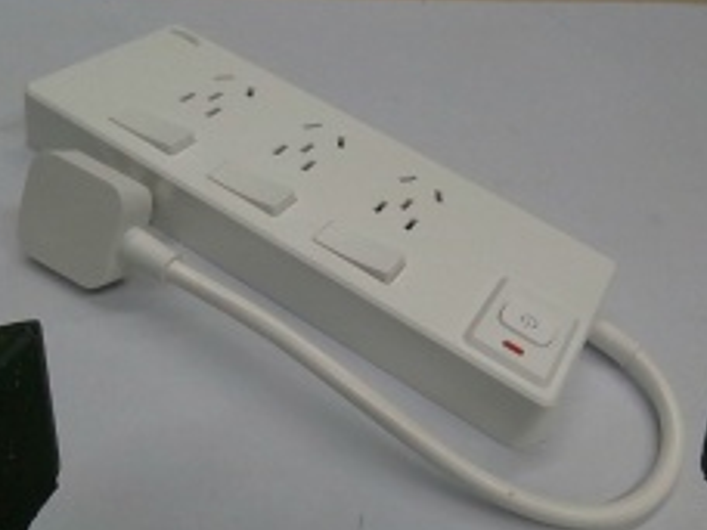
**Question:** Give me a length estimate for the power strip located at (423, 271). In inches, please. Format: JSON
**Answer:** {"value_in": 8.2}

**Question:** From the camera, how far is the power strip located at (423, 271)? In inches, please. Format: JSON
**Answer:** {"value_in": 8.7}

